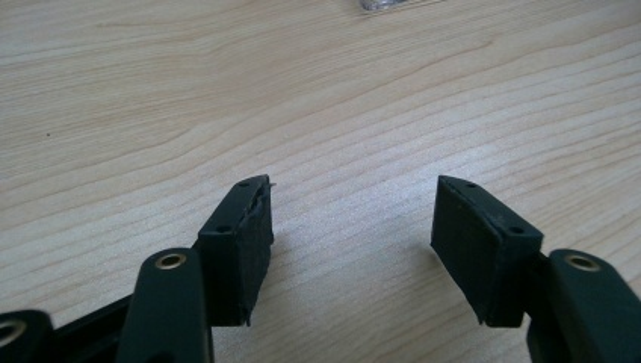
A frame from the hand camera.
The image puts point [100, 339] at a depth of 2.4 inches.
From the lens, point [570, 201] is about 4.7 inches away.
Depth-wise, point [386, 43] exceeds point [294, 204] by 2.0 inches.
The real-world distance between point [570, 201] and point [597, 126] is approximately 1.8 inches.
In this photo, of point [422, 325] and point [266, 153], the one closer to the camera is point [422, 325].
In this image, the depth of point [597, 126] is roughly 5.5 inches.
